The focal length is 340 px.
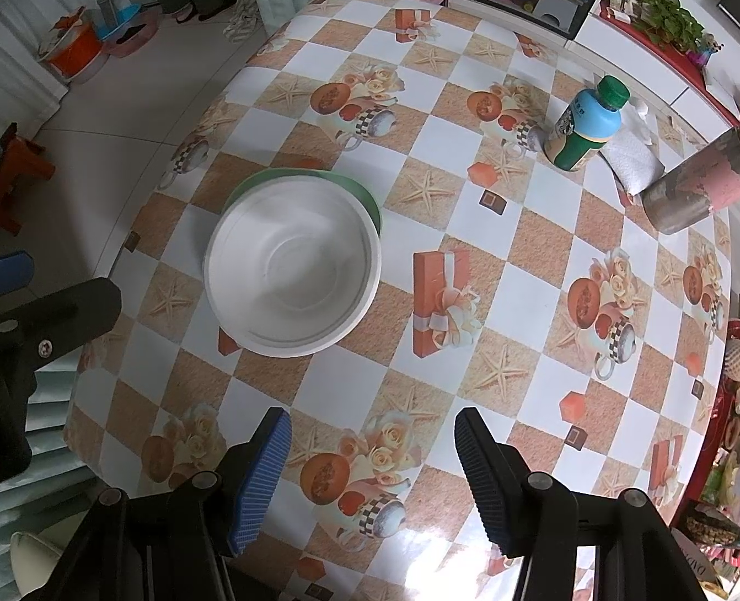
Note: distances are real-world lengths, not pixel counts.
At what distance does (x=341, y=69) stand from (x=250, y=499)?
41.5 centimetres

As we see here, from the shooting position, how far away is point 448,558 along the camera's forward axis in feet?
0.801

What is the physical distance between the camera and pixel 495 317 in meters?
0.284

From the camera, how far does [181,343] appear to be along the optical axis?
28.2cm

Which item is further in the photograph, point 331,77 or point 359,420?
point 331,77

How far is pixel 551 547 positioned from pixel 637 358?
0.331 meters

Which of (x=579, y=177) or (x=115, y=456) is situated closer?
(x=115, y=456)

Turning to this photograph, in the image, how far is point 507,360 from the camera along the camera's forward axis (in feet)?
0.909

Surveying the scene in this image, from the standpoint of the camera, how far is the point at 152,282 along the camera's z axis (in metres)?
0.289

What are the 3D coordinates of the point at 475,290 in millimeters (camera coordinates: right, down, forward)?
(92, -10, 288)

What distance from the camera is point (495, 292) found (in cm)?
28.8

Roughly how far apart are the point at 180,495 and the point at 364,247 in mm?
193

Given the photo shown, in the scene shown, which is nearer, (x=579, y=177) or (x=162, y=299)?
(x=162, y=299)

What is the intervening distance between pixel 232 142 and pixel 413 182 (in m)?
0.194

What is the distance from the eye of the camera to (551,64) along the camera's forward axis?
1.119 feet

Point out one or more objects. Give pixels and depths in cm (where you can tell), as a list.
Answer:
- bowl (293, 267): 27.0 cm
- plate (370, 198)

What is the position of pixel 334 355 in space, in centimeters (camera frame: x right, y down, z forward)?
(-2.9, 4.6, 27.9)

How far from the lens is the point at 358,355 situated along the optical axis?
0.917 feet
